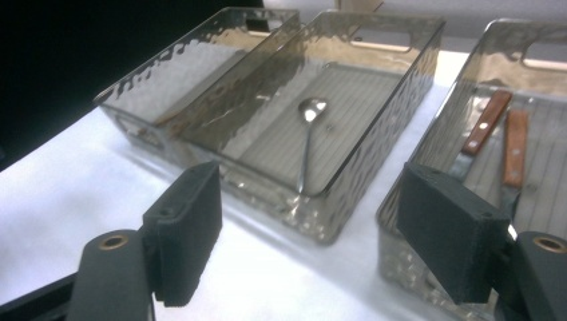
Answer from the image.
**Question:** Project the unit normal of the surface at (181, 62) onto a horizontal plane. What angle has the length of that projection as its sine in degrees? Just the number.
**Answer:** 89

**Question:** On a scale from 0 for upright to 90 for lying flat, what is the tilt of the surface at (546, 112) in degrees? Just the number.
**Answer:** 89

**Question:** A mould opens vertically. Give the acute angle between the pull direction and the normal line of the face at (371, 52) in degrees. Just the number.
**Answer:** 89

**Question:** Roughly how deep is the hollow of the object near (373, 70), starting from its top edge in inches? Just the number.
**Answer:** 2.9

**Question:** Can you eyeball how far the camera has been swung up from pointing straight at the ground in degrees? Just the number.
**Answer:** 43

